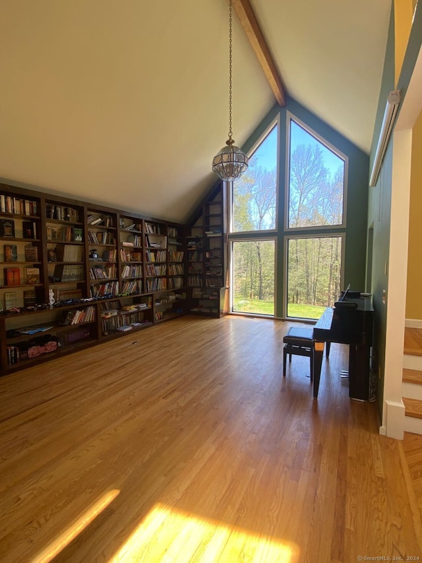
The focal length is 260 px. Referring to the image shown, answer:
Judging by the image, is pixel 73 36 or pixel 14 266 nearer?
pixel 73 36

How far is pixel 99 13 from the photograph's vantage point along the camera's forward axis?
255 cm

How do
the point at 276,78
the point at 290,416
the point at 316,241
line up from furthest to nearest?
1. the point at 316,241
2. the point at 276,78
3. the point at 290,416

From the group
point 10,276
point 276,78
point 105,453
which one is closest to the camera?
point 105,453

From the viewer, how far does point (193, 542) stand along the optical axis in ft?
4.23

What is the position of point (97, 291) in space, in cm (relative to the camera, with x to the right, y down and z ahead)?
(-206, 17, 470)

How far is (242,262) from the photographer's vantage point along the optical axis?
6703 millimetres

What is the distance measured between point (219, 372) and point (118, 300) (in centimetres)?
284

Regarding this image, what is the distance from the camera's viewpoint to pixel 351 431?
212 centimetres

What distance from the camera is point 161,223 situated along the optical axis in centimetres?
615

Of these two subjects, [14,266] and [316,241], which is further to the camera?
[316,241]

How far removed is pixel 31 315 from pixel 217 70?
4712 mm

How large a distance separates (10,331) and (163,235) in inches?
143

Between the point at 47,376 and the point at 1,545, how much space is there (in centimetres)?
218

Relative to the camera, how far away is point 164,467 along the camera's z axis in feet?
5.81

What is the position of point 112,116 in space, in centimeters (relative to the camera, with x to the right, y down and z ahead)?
(-133, -223, 350)

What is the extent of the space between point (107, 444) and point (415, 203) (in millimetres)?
4315

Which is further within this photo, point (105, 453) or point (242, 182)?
point (242, 182)

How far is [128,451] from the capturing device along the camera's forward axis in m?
1.93

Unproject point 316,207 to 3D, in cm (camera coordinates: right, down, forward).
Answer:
(237, -164, 579)

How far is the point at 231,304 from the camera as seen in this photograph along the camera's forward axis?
6.92 meters

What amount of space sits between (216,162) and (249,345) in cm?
286

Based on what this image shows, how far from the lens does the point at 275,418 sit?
232cm
